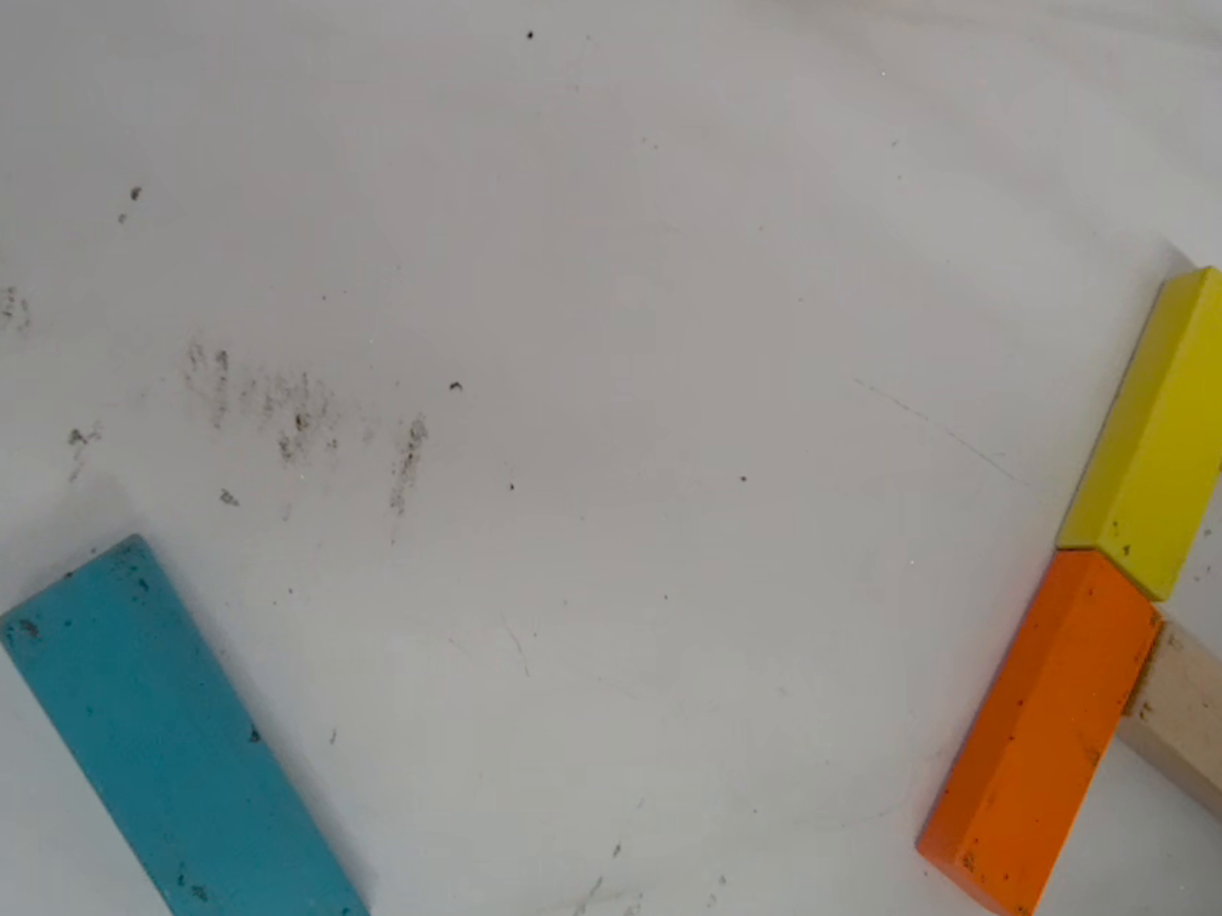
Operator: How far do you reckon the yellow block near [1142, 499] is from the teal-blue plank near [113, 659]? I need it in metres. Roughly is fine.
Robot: 0.26 metres
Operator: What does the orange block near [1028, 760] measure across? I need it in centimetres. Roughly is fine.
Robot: 3 centimetres
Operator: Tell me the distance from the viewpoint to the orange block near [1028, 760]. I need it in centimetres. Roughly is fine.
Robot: 24 centimetres
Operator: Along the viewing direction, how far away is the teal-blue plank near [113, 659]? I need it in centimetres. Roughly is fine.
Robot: 18 centimetres
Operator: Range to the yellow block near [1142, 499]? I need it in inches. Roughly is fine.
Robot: 10 inches
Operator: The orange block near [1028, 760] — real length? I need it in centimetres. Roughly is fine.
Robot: 9 centimetres
